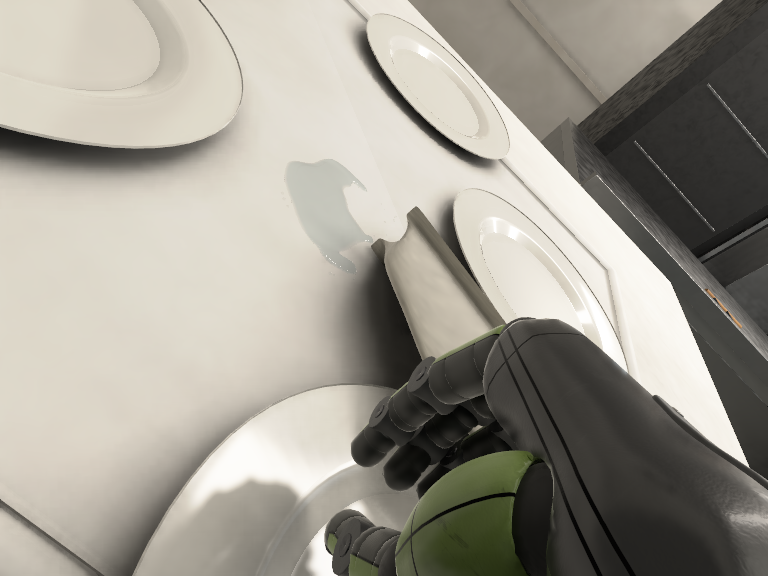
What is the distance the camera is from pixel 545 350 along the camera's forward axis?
116 mm

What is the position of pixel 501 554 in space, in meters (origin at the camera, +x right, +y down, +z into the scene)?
(0.022, 0.049, 0.088)

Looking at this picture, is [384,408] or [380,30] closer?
[384,408]

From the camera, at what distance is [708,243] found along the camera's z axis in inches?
109.26

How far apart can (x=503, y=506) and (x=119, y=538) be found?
144 millimetres

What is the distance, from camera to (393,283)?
0.960 ft

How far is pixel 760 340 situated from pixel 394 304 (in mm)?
2790

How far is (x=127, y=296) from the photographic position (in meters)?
0.22

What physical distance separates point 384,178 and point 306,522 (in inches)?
13.21

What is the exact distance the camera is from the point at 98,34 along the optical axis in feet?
0.99

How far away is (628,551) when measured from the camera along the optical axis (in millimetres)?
68

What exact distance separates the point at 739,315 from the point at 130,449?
2.93m

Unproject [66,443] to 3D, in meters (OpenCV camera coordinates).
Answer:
(-0.114, 0.056, 0.171)

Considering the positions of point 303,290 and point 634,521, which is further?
point 303,290

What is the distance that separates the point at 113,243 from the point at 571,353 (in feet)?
0.70

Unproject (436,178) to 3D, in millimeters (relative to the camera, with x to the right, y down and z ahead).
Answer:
(61, -126, 549)

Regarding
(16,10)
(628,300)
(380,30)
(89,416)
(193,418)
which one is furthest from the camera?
(628,300)

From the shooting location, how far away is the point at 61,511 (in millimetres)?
159

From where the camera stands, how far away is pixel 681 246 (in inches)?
97.03

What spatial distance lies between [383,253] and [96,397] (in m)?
0.23

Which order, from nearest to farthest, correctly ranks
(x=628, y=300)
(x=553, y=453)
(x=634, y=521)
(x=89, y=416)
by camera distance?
(x=634, y=521)
(x=553, y=453)
(x=89, y=416)
(x=628, y=300)

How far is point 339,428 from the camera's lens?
231mm

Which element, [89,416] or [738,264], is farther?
[738,264]
